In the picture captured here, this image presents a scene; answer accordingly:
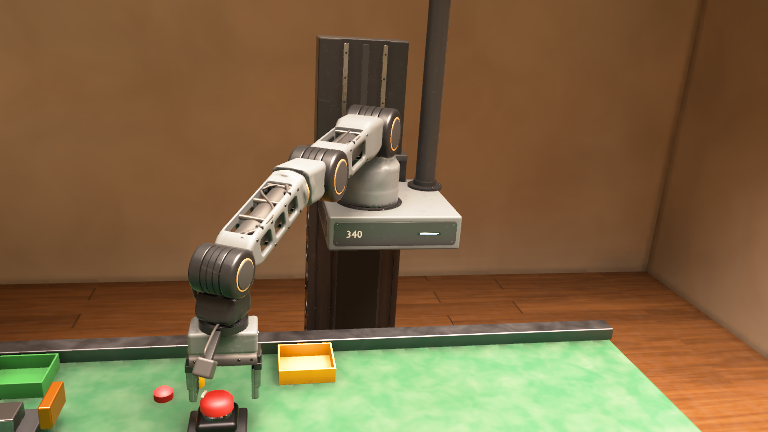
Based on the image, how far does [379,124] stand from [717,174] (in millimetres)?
2331

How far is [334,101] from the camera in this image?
1.57 metres

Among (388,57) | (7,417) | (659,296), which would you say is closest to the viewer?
(7,417)

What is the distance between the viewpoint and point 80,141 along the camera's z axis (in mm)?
2810

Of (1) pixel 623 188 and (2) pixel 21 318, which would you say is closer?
(2) pixel 21 318

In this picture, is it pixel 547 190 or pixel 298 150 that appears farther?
pixel 547 190

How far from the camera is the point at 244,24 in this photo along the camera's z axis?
277.3 cm

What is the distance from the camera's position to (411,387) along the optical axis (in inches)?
42.15

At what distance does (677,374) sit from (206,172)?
224.0 centimetres

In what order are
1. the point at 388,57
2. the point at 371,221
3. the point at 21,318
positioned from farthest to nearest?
the point at 21,318, the point at 388,57, the point at 371,221

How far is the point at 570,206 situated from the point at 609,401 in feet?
7.89

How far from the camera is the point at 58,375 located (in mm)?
1043

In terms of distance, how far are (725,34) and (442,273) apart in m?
1.79

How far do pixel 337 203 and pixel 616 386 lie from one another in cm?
70.4

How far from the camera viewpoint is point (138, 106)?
9.204 ft

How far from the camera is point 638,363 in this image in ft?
8.59

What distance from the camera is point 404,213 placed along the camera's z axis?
1410 millimetres

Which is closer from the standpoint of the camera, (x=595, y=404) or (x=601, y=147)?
(x=595, y=404)

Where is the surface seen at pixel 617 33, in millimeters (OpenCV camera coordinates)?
(1152, -900, 3092)

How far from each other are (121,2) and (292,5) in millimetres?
718

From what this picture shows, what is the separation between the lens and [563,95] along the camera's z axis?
314.8 centimetres

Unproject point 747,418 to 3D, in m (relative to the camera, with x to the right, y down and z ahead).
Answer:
(1.331, 0.742, 2.295)

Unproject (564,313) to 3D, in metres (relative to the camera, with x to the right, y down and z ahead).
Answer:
(0.868, 0.469, 3.016)
